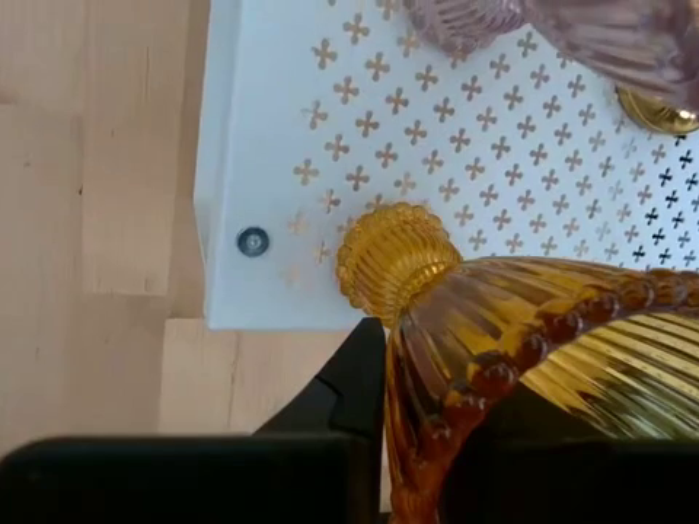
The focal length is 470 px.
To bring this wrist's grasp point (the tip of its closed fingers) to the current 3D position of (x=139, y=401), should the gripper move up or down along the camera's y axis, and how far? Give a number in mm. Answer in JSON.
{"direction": "down", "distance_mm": 70}

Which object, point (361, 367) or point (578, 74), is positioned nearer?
point (361, 367)

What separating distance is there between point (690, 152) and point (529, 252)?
81 mm

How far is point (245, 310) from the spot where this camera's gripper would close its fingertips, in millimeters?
56

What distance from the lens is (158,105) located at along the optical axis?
0.819 ft

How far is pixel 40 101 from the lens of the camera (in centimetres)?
23.2

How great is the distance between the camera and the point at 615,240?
184 mm

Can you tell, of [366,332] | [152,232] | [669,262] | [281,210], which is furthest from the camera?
[152,232]

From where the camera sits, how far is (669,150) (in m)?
0.178

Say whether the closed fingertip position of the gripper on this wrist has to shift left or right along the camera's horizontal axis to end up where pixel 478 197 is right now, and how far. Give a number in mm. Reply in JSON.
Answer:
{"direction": "right", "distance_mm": 30}

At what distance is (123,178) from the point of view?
256 millimetres

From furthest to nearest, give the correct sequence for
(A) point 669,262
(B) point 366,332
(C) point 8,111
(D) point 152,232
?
(D) point 152,232
(C) point 8,111
(A) point 669,262
(B) point 366,332

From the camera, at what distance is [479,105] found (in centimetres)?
14.5

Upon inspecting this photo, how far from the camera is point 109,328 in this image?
0.280 m

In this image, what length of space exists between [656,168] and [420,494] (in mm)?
172

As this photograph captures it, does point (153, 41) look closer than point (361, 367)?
No

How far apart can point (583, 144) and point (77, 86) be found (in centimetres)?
23.4

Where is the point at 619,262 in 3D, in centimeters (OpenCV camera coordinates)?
(11.0, 0.0, 18.9)

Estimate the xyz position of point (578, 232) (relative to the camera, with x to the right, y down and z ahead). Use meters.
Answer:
(0.087, -0.011, 0.176)

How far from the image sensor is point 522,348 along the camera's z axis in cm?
6.3

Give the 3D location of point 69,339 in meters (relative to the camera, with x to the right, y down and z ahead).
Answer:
(-0.162, 0.045, 0.274)

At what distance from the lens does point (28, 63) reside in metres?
0.226

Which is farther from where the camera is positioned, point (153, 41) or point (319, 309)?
point (153, 41)

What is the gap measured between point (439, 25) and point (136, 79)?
0.178m

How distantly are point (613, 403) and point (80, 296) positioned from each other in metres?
0.269

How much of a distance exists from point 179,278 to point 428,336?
23.2 centimetres

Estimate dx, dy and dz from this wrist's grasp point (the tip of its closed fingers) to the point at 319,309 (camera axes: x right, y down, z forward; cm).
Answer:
(-2.2, -0.3, 4.1)
